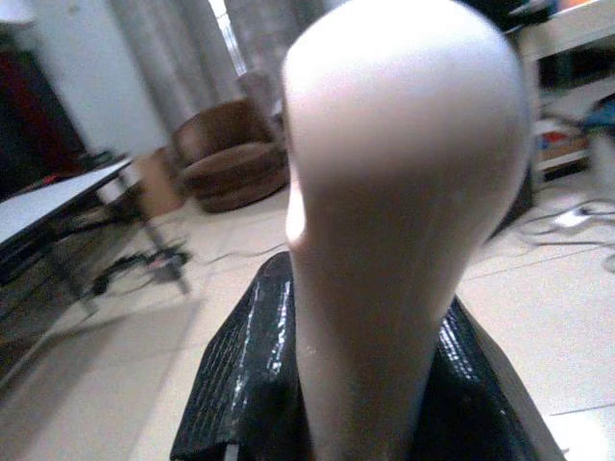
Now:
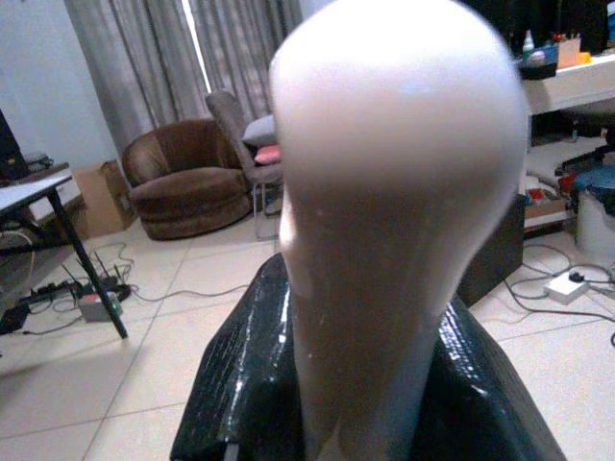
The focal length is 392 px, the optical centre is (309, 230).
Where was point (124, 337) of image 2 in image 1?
[187, 292]
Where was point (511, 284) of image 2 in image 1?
[521, 224]
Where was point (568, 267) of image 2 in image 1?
[578, 203]
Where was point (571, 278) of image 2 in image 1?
[577, 212]
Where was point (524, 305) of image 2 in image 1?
[530, 241]
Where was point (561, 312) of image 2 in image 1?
[564, 243]
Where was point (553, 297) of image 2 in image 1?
[559, 231]
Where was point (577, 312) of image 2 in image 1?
[578, 242]
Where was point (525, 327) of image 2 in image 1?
[528, 258]
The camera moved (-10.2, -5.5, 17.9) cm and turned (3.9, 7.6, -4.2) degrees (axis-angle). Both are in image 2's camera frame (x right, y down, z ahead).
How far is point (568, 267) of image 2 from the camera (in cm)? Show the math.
Same point in image 1: (578, 203)
Lens distortion: small
Without the rotation = (578, 203) rotated by (-3.9, -7.6, 4.2) degrees = (508, 247)
Disparity in x = 508 - 568 = -60 px
Pixels from centre = 508 - 309 = 199 px
Depth = (focal length * move right - pixels from centre * move ahead) / disparity = (392 * (-10.2) - 199 * 17.9) / (-60) = (-3998.4 - 3562.1) / (-60) = -7560.5 / (-60) = 126.0 cm
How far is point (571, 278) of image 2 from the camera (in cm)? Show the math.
Same point in image 1: (577, 212)
Lens distortion: small
Without the rotation = (577, 212) rotated by (-3.9, -7.6, 4.2) degrees = (506, 255)
Disparity in x = 506 - 571 = -65 px
Pixels from centre = 506 - 309 = 197 px
Depth = (focal length * move right - pixels from centre * move ahead) / disparity = (392 * (-10.2) - 197 * 17.9) / (-65) = (-3998.4 - 3526.3) / (-65) = -7524.7 / (-65) = 115.8 cm
